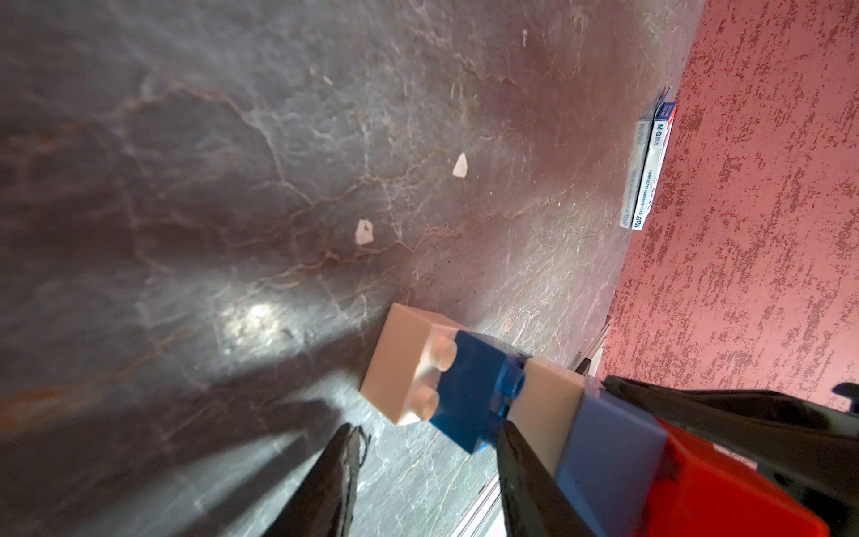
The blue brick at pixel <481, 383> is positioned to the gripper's right.
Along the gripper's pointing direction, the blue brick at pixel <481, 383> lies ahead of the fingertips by 10 mm.
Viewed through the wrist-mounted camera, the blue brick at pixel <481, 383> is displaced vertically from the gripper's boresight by 11 mm up.
